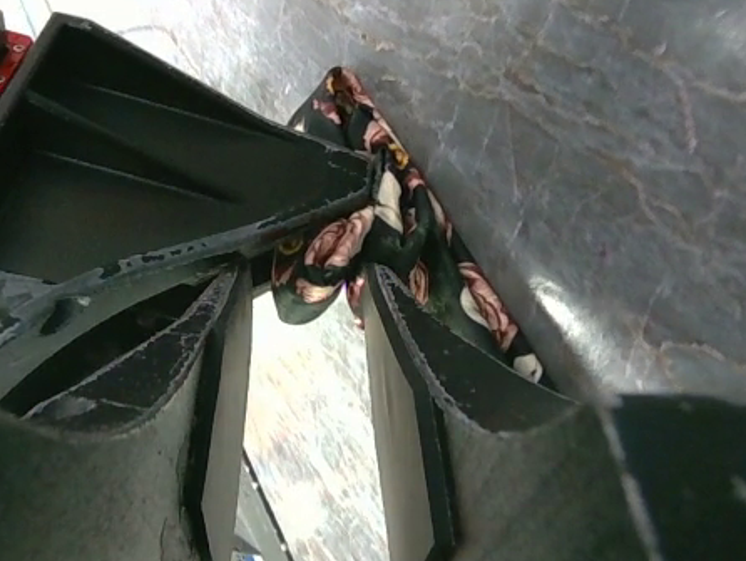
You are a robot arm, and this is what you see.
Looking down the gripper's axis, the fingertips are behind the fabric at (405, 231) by 1.0 centimetres.
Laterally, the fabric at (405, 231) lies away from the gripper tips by 2.2 centimetres right.
